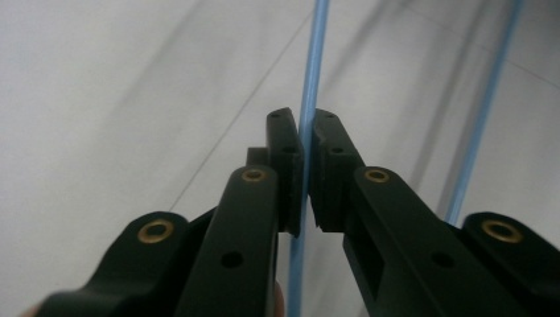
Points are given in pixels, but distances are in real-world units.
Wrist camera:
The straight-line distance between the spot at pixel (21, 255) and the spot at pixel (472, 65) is 240 mm.
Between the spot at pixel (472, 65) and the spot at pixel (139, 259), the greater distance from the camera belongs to the spot at pixel (472, 65).
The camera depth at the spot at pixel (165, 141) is 139 mm.
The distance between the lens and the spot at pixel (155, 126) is 140 mm.
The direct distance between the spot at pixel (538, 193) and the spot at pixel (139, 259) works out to 178 mm.
